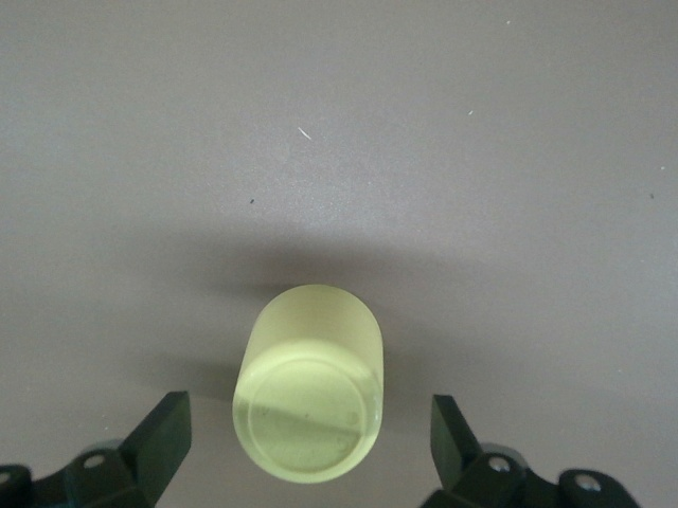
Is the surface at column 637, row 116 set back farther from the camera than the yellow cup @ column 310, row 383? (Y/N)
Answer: Y
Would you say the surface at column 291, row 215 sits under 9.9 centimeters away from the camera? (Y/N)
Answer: N
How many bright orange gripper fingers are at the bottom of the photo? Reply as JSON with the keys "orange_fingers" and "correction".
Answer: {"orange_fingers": 0, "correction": "There are two gripper fingers, but they are black, not orange."}
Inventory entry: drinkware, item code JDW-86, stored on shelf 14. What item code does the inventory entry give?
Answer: JDW-86
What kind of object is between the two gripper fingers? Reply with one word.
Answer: Cup
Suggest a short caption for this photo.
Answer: Pale yellow cup near gripper fingers
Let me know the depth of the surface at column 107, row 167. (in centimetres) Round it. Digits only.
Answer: 22
